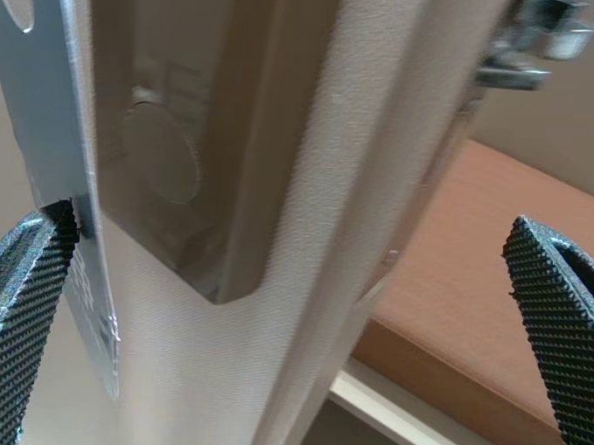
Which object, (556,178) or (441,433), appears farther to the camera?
(556,178)

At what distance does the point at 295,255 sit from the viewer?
0.631ft

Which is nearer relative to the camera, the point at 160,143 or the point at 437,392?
the point at 160,143

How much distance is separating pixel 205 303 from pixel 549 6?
0.165 metres

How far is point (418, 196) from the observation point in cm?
18.3

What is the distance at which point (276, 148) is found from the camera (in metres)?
0.164

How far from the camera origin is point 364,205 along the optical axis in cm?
17.4

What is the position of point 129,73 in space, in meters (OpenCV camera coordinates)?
(-0.053, -0.047, 0.176)

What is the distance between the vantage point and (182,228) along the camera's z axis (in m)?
0.201

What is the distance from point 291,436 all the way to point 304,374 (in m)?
0.081

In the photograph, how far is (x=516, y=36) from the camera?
14.8cm

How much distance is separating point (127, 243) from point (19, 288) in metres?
0.175

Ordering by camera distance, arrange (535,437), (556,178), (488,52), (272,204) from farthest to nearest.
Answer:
(556,178)
(535,437)
(272,204)
(488,52)

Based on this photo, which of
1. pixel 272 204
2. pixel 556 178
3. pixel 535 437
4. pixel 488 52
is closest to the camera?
pixel 488 52

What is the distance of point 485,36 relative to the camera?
142 mm

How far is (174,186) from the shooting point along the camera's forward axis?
19.2 cm

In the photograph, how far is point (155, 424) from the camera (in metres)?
0.364

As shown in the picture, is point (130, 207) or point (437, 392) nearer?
point (130, 207)

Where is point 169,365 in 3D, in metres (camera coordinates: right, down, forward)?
(-0.070, 0.078, 0.300)

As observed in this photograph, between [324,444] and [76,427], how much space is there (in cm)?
59.2

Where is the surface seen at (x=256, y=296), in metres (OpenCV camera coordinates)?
(-0.016, 0.028, 0.215)

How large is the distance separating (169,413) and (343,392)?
0.375 meters
